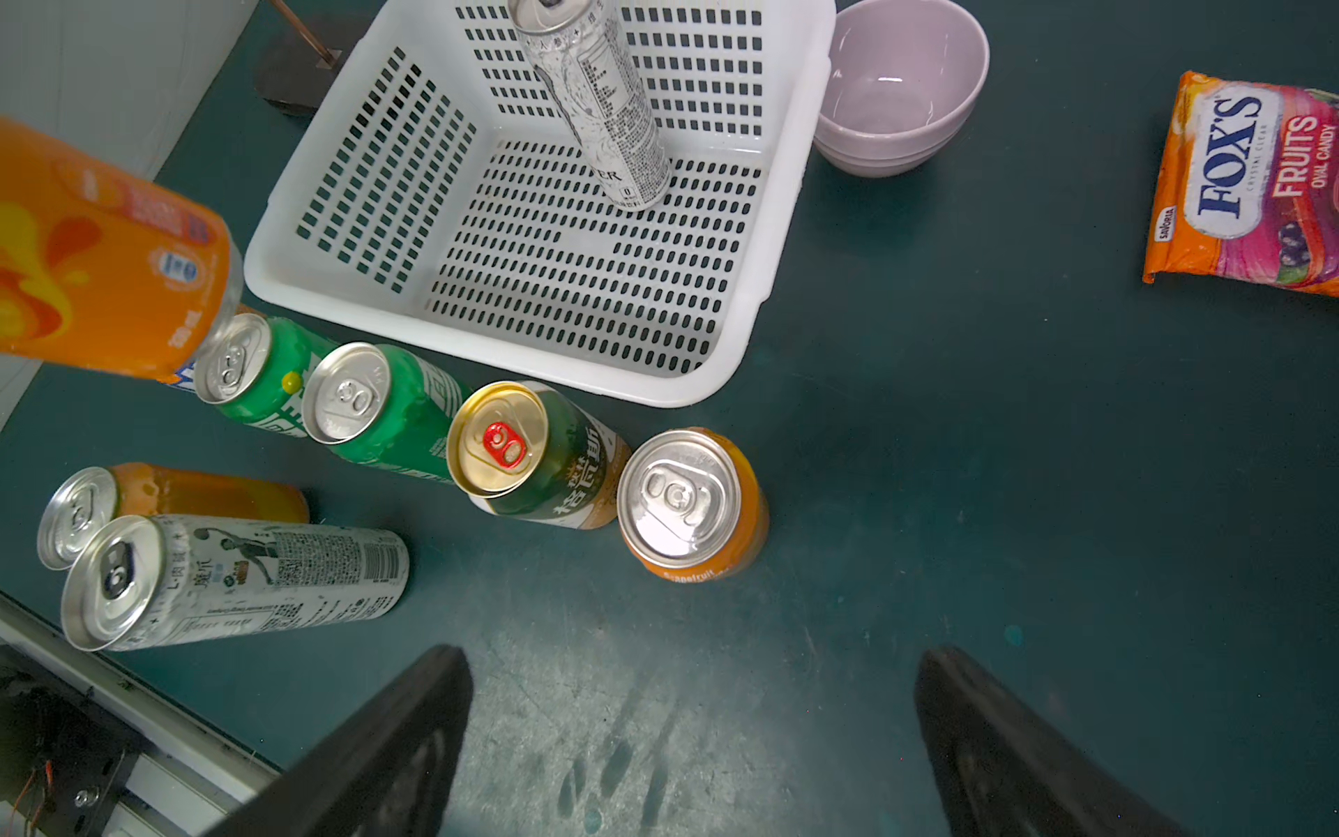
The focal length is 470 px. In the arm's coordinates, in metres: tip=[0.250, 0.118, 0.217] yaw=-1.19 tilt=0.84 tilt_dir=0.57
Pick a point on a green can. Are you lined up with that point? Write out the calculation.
Green can: pixel (383, 402)
Where the gripper would land, going straight down: (753, 625)
Error right in the picture ≈ -0.183 m
Error up in the picture ≈ 0.102 m
Picture right, in the arm's axes = (cos(yaw), sin(yaw)) = (cos(-1.19), sin(-1.19)) = (0.372, -0.928)
Picture up, in the arm's axes = (-sin(yaw), cos(yaw)) = (0.928, 0.372)
Move = error right × picture right + error up × picture up = -0.183 × (0.372, -0.928) + 0.102 × (0.928, 0.372) = (0.027, 0.208) m
Goal = tip + move = (0.250, 0.118) + (0.027, 0.208) = (0.277, 0.326) m
Distance to move = √(0.027² + 0.208²) = 0.210 m
Lined up (within 0.02 m)? 0.210 ≥ 0.02, so no
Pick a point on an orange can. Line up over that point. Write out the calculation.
Orange can: pixel (694, 518)
Where the gripper would land, going straight down: (753, 625)
Error right in the picture ≈ -0.015 m
Error up in the picture ≈ 0.044 m
Picture right, in the arm's axes = (cos(yaw), sin(yaw)) = (cos(-1.19), sin(-1.19)) = (0.372, -0.928)
Picture up, in the arm's axes = (-sin(yaw), cos(yaw)) = (0.928, 0.372)
Move = error right × picture right + error up × picture up = -0.015 × (0.372, -0.928) + 0.044 × (0.928, 0.372) = (0.035, 0.030) m
Goal = tip + move = (0.250, 0.118) + (0.035, 0.030) = (0.285, 0.148) m
Distance to move = √(0.035² + 0.030²) = 0.046 m
Lined up before moving (within 0.02 m)? 0.046 ≥ 0.02, so no
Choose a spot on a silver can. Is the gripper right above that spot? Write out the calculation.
Silver can: pixel (174, 579)
Where the gripper would land, going straight down: (753, 625)
Error right in the picture ≈ -0.252 m
Error up in the picture ≈ 0.018 m
Picture right, in the arm's axes = (cos(yaw), sin(yaw)) = (cos(-1.19), sin(-1.19)) = (0.372, -0.928)
Picture up, in the arm's axes = (-sin(yaw), cos(yaw)) = (0.928, 0.372)
Move = error right × picture right + error up × picture up = -0.252 × (0.372, -0.928) + 0.018 × (0.928, 0.372) = (-0.077, 0.241) m
Goal = tip + move = (0.250, 0.118) + (-0.077, 0.241) = (0.173, 0.359) m
Distance to move = √((-0.077)² + 0.241²) = 0.253 m
Lined up (within 0.02 m)? 0.253 ≥ 0.02, so no
